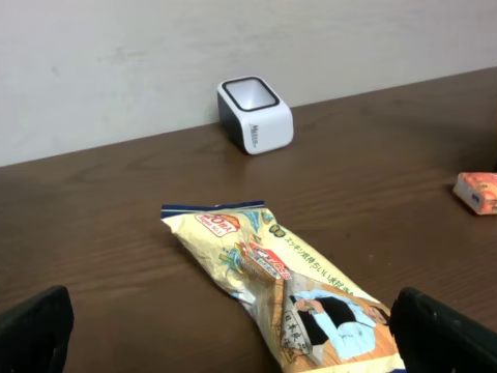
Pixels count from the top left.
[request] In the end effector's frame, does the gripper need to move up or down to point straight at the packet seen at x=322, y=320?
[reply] down
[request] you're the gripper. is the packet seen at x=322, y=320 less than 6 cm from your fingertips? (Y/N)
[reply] N
